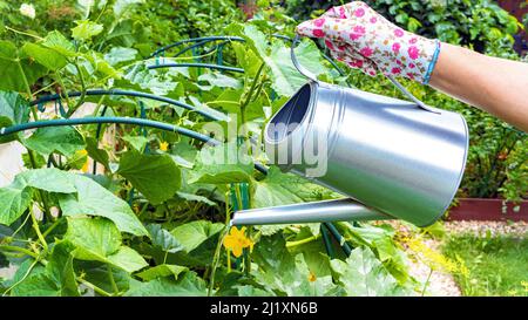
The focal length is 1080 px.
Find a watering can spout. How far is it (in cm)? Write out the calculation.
Pixel: (309, 213)
Edge pixels: (232, 218), (390, 216)
Size in the image = √((390 - 232)² + (218 - 216)²) = 158 px
True size ≈ 18.9 cm
Distance from the camera = focal length × true size / size in the image = 1080 × 18.9 / 158 = 129.2 cm
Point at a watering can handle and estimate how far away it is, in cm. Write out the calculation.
Pixel: (388, 76)
Edge pixels: (291, 56), (439, 111)
Size in the image = √((439 - 291)² + (111 - 56)²) = 158 px
True size ≈ 19.6 cm
Distance from the camera = focal length × true size / size in the image = 1080 × 19.6 / 158 = 134.0 cm
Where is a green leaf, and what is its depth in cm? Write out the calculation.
Pixel: (284, 61)
Edge pixels: (241, 34), (317, 75)
Size in the image = √((317 - 241)² + (75 - 34)²) = 86 px
True size ≈ 13.5 cm
Distance from the camera = focal length × true size / size in the image = 1080 × 13.5 / 86 = 169.5 cm
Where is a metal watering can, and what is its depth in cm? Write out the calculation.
Pixel: (365, 155)
Edge pixels: (266, 148), (464, 162)
Size in the image = √((464 - 266)² + (162 - 148)²) = 198 px
True size ≈ 24.1 cm
Distance from the camera = focal length × true size / size in the image = 1080 × 24.1 / 198 = 131.5 cm
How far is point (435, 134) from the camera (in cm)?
133.1
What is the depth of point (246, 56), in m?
1.777
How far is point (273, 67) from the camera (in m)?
1.662
